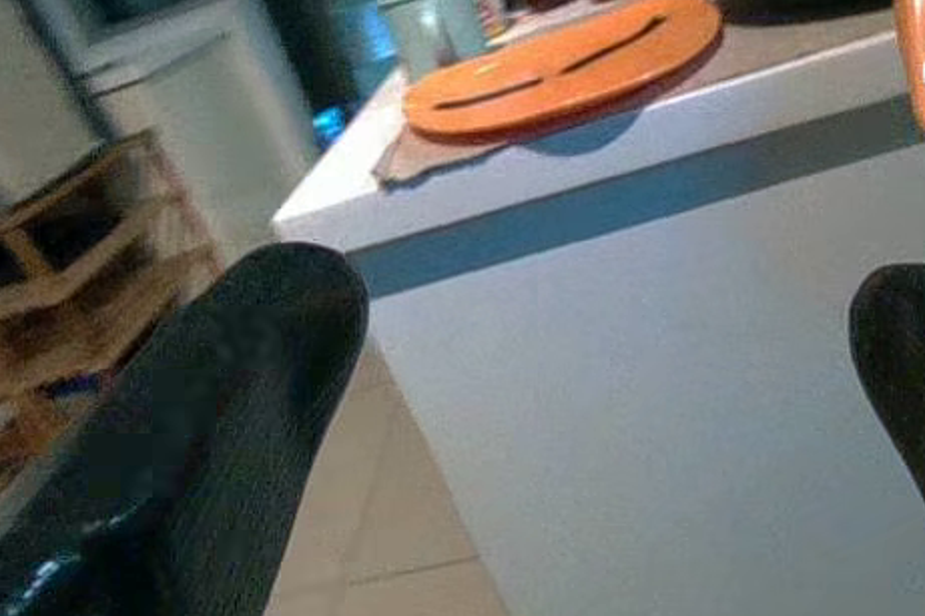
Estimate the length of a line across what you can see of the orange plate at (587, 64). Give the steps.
True span ~ 20.2 cm
Endpoints: (411, 125), (719, 19)
Span in the image = sqrt((719 - 411)**2 + (125 - 19)**2) = 326 px
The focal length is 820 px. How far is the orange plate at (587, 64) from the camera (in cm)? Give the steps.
Depth = focal length * true span / span in the image = 820 * 20.2 / 326 = 50.8 cm
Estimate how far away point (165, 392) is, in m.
0.066
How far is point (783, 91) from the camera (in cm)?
42.9
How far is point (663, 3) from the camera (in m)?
0.599
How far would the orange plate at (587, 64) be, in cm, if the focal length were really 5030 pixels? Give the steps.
Depth = focal length * true span / span in the image = 5030 * 20.2 / 326 = 311.7 cm
